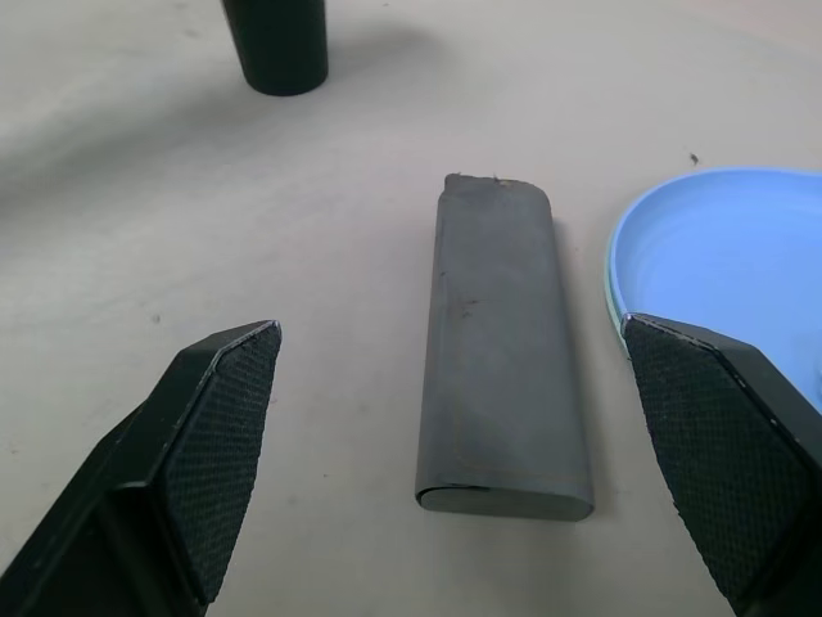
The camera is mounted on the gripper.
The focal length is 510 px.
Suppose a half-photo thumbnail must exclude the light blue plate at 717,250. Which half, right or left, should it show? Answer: left
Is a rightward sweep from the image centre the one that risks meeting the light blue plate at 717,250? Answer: yes
